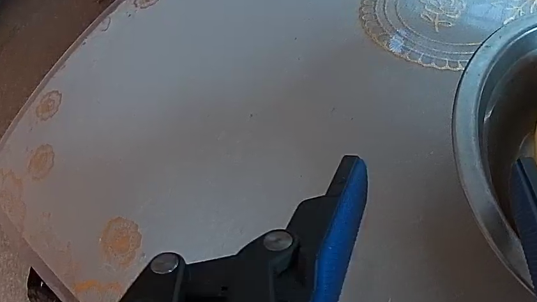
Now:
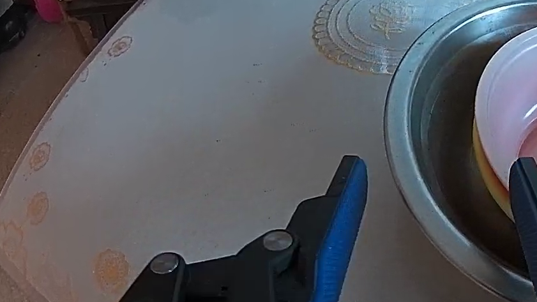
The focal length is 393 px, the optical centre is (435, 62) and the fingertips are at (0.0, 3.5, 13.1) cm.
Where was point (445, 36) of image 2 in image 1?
[512, 42]
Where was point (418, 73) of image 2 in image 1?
[486, 74]
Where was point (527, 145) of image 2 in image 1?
out of view
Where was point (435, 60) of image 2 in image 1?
[502, 64]
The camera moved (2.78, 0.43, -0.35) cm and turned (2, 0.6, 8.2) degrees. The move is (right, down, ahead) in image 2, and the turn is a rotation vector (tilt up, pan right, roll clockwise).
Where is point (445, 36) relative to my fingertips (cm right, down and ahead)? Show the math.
In image 1: (512, 42)
Lens distortion: small
Without the rotation = (512, 42) rotated by (-2, -0.6, -8.2) degrees = (505, 45)
Shift in x = 505 - 445 = 60 px
Pixels from centre = 505 - 435 = 70 px
Depth = (focal length · move right - pixels from centre · move ahead) / shift = (393 · 2.78 - 70 · (-0.35)) / 60 = (1092.54 - (-24.5)) / 60 = 1117.04 / 60 = 18.6 cm
Right of the camera = (x - centre x) · depth / focal length = (445 - 435) · 18.6 / 393 = 0.5 cm
Down from the camera = (y - centre y) · depth / focal length = (36 - 62) · 18.6 / 393 = -1.2 cm
From the fingertips = (right, down, depth) - fingertips = (0.5, -1.2, 18.6) - (0.0, 3.5, 13.1) = (0.5, -4.7, 5.5) cm
Would the fingertips close on that exact spot? no
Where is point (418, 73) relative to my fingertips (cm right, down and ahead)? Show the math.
In image 1: (486, 74)
Lens distortion: small
Without the rotation = (486, 74) rotated by (-2, -0.6, -8.2) degrees = (484, 81)
Shift in x = 484 - 418 = 66 px
Pixels from centre = 484 - 435 = 49 px
Depth = (focal length · move right - pixels from centre · move ahead) / shift = (393 · 2.78 - 49 · (-0.35)) / 66 = (1092.54 - (-17.15)) / 66 = 1109.69 / 66 = 16.8 cm
Right of the camera = (x - centre x) · depth / focal length = (418 - 435) · 16.8 / 393 = -0.7 cm
Down from the camera = (y - centre y) · depth / focal length = (73 - 62) · 16.8 / 393 = 0.5 cm
From the fingertips = (right, down, depth) - fingertips = (-0.7, 0.5, 16.8) - (0.0, 3.5, 13.1) = (-0.7, -3.0, 3.7) cm
Would the fingertips close on that exact spot? no
